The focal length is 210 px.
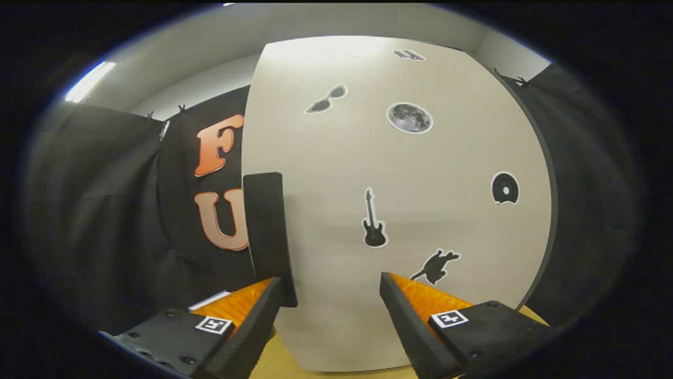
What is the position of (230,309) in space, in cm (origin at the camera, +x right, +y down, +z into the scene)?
(-5.9, 7.7, 8.5)

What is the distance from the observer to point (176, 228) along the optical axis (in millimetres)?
830

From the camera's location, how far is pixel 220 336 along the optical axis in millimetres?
55

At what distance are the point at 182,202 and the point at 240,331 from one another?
108.5 centimetres

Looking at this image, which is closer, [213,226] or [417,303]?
[417,303]

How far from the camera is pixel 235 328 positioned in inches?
2.69

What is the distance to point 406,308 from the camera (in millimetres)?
94

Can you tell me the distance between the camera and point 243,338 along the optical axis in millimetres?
62

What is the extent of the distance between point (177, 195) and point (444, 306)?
1.184 metres

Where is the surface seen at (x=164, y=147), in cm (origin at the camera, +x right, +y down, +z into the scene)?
(-103.6, -31.8, 90.3)

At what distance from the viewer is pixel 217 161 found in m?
0.861

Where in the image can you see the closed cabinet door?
[426,180]

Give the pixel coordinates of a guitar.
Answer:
(370, 224)

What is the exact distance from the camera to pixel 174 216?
839mm

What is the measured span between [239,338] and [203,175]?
1018 millimetres

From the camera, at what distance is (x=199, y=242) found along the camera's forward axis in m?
0.813

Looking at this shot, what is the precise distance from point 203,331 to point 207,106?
4.182 feet
